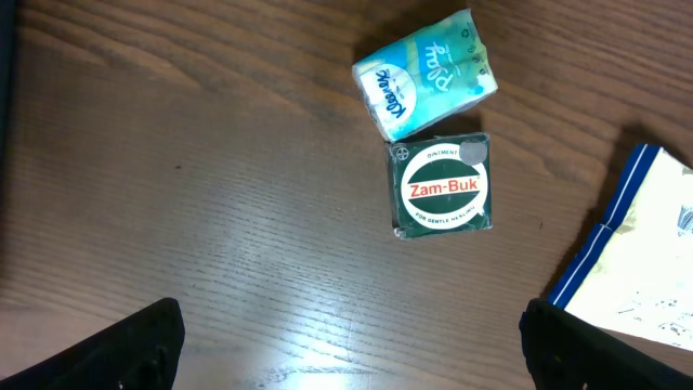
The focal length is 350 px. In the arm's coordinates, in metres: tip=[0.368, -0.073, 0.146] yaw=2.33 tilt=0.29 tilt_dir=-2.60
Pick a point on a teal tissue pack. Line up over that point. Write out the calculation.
Teal tissue pack: pixel (425, 79)
Where the gripper would land: (333, 205)
Gap right in the picture ≈ 0.052 m
Gap up in the picture ≈ 0.082 m
Picture right, in the arm's axes = (cos(yaw), sin(yaw)) = (cos(2.33), sin(2.33)) = (-0.688, 0.725)
Picture up, in the arm's axes = (-sin(yaw), cos(yaw)) = (-0.725, -0.688)
Move = gap right * picture right + gap up * picture up = 0.052 * (-0.688, 0.725) + 0.082 * (-0.725, -0.688) = (-0.095, -0.019) m
New position = tip + move = (0.368, -0.073) + (-0.095, -0.019) = (0.273, -0.092) m
Distance to move = sqrt((-0.095)^2 + (-0.019)^2) = 0.097 m
Lined up to begin with (within 0.02 m)? 0.097 >= 0.02, so no
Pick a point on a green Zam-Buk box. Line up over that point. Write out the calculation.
Green Zam-Buk box: pixel (439, 178)
Where the gripper would land: (333, 205)
Gap right in the picture ≈ 0.066 m
Gap up in the picture ≈ 0.023 m
Picture right, in the arm's axes = (cos(yaw), sin(yaw)) = (cos(2.33), sin(2.33)) = (-0.688, 0.725)
Picture up, in the arm's axes = (-sin(yaw), cos(yaw)) = (-0.725, -0.688)
Move = gap right * picture right + gap up * picture up = 0.066 * (-0.688, 0.725) + 0.023 * (-0.725, -0.688) = (-0.062, 0.032) m
New position = tip + move = (0.368, -0.073) + (-0.062, 0.032) = (0.306, -0.041) m
Distance to move = sqrt((-0.062)^2 + 0.032^2) = 0.070 m
Lined up to begin with (within 0.02 m)? 0.070 >= 0.02, so no
